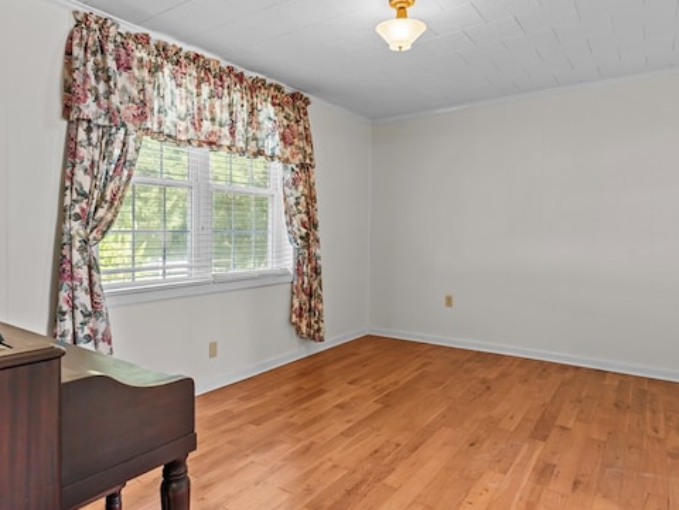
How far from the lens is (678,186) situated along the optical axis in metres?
3.80

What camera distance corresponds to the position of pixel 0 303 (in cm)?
235

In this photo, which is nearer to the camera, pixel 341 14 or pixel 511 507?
pixel 511 507

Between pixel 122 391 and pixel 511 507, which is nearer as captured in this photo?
pixel 122 391

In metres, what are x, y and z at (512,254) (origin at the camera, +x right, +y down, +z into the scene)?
(1.62, -0.01, 4.54)

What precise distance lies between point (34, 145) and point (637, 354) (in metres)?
4.54

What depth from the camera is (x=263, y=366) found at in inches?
156

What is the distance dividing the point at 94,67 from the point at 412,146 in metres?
3.26

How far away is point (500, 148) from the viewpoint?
4.55 metres

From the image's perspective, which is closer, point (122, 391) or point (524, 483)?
point (122, 391)

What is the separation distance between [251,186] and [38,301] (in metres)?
1.84

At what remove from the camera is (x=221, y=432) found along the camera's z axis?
280 centimetres

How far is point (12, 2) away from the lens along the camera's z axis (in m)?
2.32

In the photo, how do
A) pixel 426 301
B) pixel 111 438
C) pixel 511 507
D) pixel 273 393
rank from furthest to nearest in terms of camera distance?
pixel 426 301
pixel 273 393
pixel 511 507
pixel 111 438

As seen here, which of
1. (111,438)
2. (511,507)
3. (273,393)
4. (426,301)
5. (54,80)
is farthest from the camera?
(426,301)

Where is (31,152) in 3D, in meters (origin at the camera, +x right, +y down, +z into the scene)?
(-1.61, -0.54, 2.44)

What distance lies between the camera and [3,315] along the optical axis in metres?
2.38

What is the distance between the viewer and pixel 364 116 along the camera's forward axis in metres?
5.14

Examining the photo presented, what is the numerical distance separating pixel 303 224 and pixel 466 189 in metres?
1.73

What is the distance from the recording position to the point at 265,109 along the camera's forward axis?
3.81 m

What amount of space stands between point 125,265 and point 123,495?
1.36 meters

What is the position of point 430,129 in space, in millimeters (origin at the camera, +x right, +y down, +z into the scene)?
(941, -1299, 4940)

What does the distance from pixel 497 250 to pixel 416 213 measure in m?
0.92
